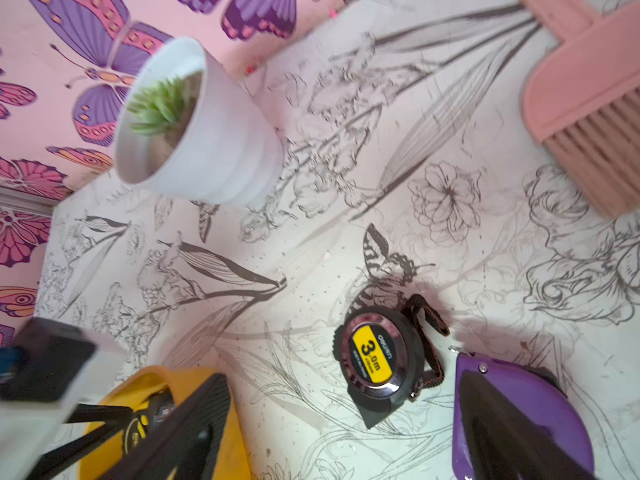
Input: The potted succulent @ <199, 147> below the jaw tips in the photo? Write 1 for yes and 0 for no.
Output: 0
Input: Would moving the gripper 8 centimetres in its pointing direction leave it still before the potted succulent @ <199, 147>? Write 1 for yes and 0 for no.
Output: 1
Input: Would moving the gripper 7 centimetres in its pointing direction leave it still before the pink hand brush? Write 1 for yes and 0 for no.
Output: 1
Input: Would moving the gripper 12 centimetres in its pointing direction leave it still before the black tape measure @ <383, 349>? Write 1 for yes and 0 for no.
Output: 0
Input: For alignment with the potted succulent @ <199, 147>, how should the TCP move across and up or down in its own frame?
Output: Left by 11.2 centimetres / up by 5.2 centimetres
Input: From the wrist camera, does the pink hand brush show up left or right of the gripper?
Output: Right
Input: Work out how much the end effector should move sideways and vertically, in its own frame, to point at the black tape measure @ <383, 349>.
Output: Right by 2.5 centimetres / down by 5.5 centimetres
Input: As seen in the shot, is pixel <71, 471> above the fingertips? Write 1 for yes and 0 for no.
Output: 0
